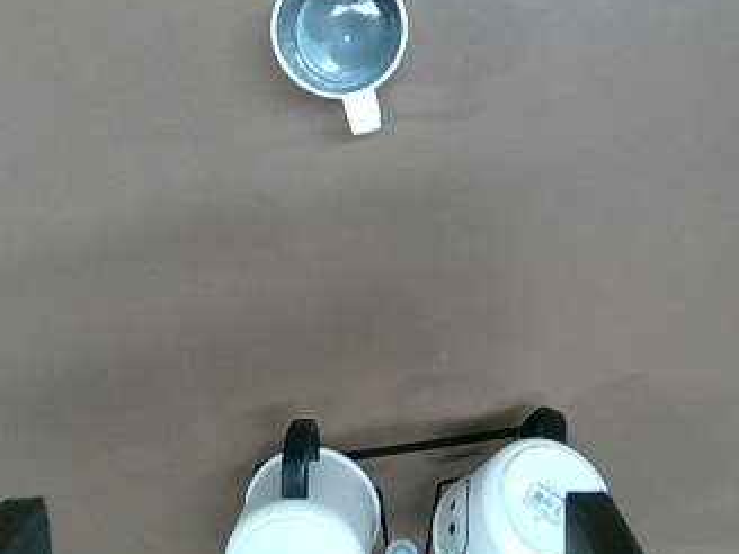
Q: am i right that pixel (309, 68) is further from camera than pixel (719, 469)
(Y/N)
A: N.
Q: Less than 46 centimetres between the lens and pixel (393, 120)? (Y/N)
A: N.
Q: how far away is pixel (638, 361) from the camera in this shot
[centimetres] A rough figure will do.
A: Estimated at 65 centimetres.
